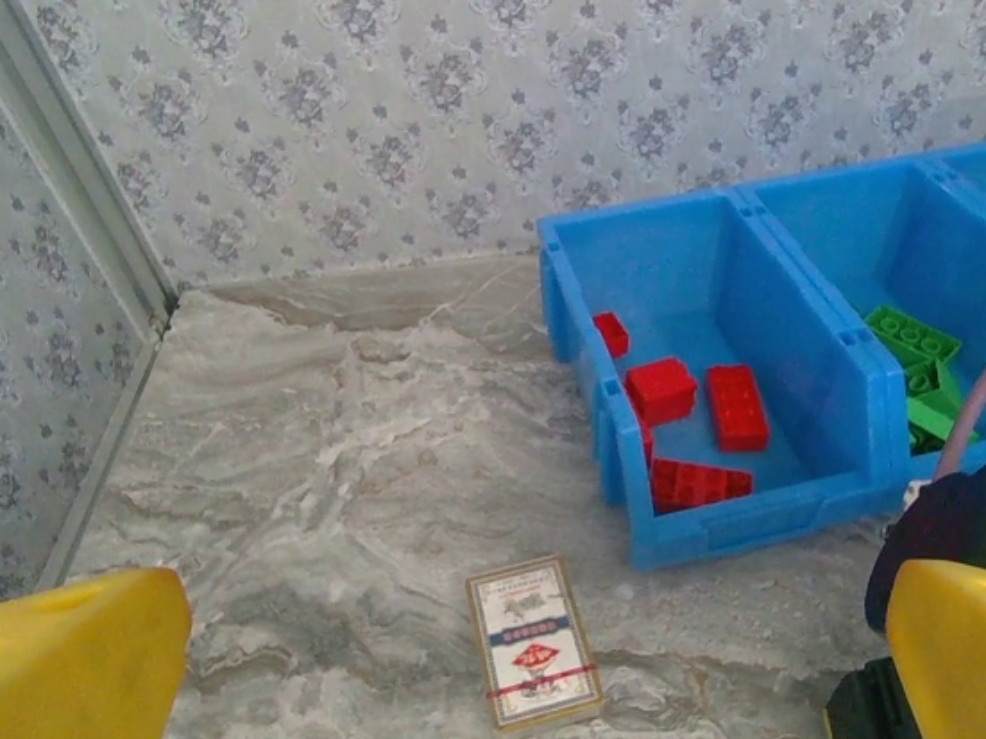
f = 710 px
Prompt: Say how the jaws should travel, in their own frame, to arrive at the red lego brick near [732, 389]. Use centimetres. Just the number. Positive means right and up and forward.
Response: +14.4, -17.7, +37.3

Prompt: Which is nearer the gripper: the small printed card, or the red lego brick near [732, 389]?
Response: small printed card

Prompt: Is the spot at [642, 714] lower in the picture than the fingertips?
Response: yes

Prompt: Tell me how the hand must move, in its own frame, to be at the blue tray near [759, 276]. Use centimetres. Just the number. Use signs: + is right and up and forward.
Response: +15.7, -9.7, +39.1

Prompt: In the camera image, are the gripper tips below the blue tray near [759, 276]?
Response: yes

